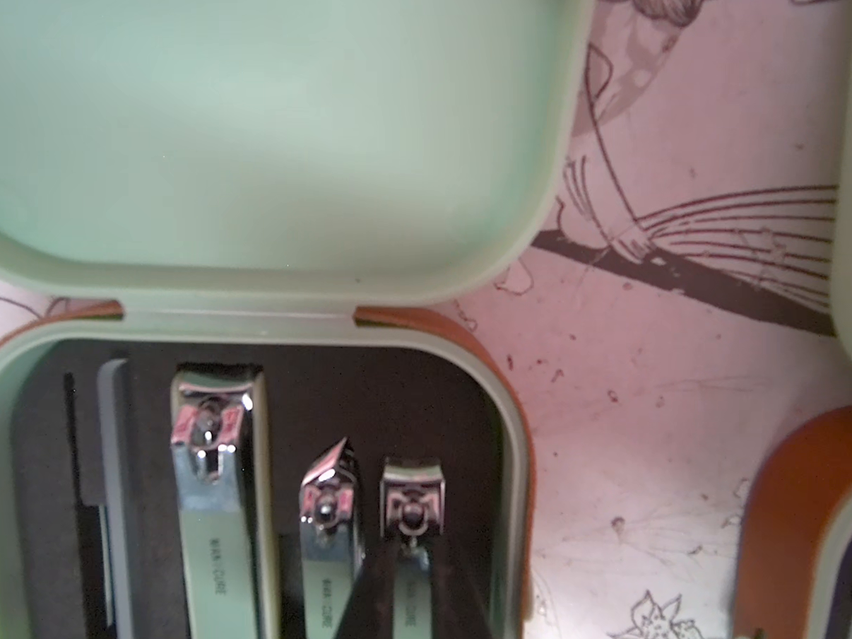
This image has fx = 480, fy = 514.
**Question:** If the hand sits mid-frame, which side of it, right or left, has more room to spare because of the mint-green case located at (217, 104)?
**Answer:** right

**Question:** With pixel x increasing to the right, is the mint-green case located at (217, 104)'s x-coordinate minus the image centre's x positive or negative?
**Answer:** negative

